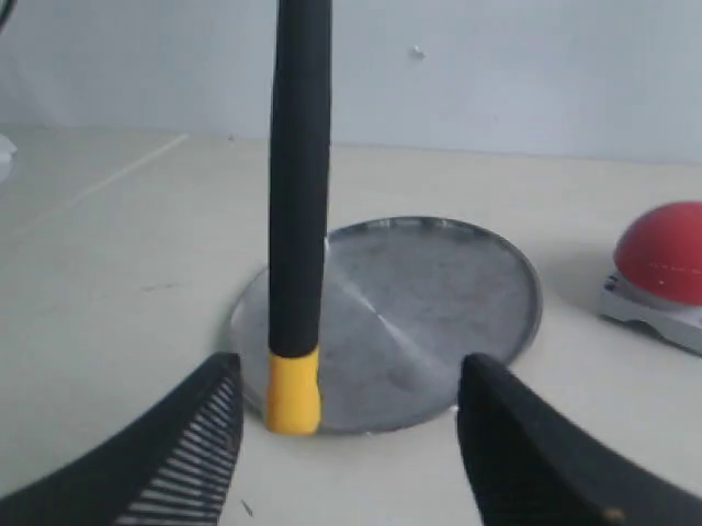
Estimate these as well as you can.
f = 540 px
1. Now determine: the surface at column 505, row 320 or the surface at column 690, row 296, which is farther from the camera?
the surface at column 505, row 320
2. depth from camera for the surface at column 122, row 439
8.1 cm
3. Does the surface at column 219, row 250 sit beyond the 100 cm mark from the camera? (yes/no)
no
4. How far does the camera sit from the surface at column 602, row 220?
49.7 cm
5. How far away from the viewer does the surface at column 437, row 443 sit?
34.3 cm
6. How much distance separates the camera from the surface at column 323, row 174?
18.4 cm
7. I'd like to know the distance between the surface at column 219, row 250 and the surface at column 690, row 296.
46.0 cm
